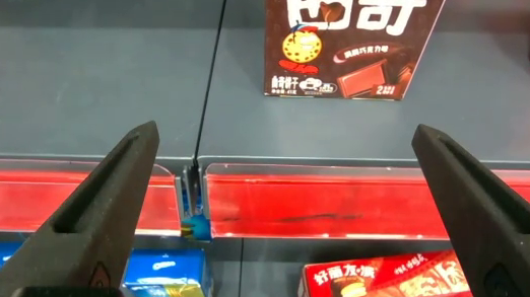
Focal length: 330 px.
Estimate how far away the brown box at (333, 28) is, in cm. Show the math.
Real size ≈ 10.6 cm
Opposite edges: (266, 28), (430, 30)
Size in pixels = √((430 - 266)² + (30 - 28)²) = 164 px
Depth = focal length · real size / size in pixels = 330 · 10.6 / 164 = 21.3 cm
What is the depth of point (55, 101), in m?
0.238
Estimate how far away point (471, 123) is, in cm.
23.4
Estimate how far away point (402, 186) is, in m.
0.214
